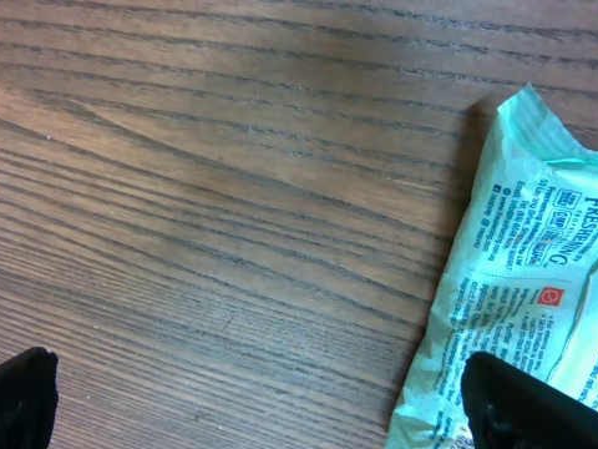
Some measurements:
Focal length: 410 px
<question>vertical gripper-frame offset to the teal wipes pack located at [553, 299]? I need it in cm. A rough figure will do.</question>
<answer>Target offset 1 centimetre up.</answer>
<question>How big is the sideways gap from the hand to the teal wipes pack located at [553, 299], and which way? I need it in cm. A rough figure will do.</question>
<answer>Maybe 7 centimetres right.</answer>
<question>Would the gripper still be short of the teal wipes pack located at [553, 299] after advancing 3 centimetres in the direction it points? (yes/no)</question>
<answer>No.</answer>
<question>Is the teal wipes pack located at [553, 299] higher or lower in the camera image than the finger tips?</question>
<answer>In the camera image, the teal wipes pack located at [553, 299] appears higher than the finger tips.</answer>
